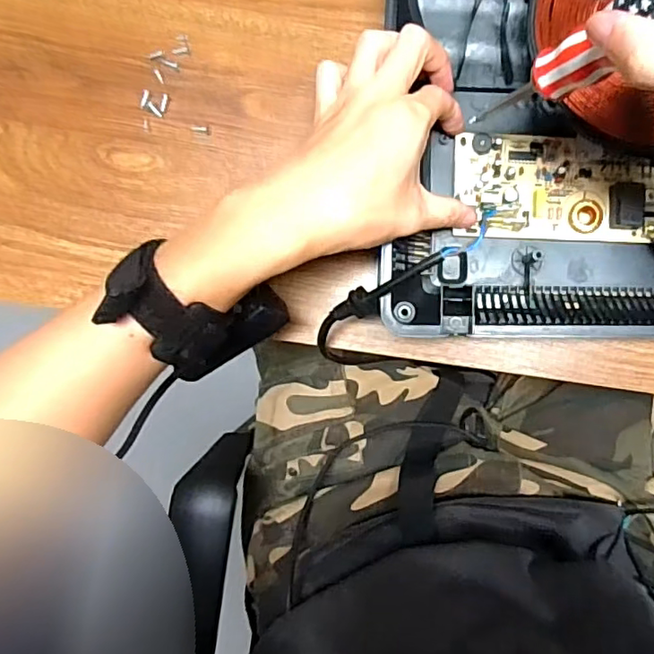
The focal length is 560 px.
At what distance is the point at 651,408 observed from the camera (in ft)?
1.760

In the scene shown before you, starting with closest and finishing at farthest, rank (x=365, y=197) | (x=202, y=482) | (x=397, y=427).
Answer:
(x=365, y=197)
(x=202, y=482)
(x=397, y=427)

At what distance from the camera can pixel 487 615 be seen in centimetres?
36.7

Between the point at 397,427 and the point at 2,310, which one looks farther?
the point at 397,427

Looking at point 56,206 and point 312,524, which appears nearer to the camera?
point 56,206

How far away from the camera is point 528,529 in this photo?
483mm

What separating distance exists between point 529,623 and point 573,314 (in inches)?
8.05

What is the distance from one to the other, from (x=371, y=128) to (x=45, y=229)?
0.250 m

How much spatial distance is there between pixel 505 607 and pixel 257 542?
0.925 ft

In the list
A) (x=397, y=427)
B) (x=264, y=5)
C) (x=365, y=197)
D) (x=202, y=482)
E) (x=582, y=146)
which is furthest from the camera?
(x=397, y=427)

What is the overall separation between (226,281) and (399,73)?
0.151 m

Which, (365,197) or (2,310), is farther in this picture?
(2,310)

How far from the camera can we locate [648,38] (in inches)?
6.94

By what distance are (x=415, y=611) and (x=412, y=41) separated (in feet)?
1.190

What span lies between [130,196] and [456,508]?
37.9cm

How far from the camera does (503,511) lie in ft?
1.674

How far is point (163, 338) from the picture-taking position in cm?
29.1

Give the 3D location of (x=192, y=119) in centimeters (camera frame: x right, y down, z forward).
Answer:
(-8.8, -14.5, 41.3)

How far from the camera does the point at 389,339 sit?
1.300 ft

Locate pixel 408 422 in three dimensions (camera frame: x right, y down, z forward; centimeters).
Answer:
(9.0, 9.9, 57.7)

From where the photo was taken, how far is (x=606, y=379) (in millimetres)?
372

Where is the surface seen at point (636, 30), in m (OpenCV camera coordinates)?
(0.111, -0.107, 0.178)

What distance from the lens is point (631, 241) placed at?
347mm
